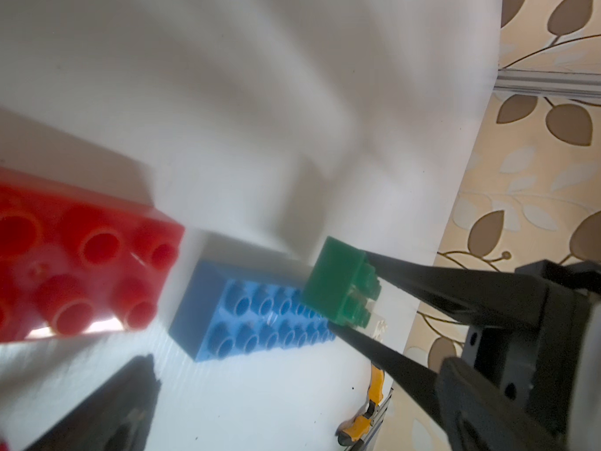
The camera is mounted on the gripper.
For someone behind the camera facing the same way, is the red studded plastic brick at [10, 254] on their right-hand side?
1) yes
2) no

2) no

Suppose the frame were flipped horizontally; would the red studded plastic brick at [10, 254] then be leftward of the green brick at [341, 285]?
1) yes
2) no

2) no

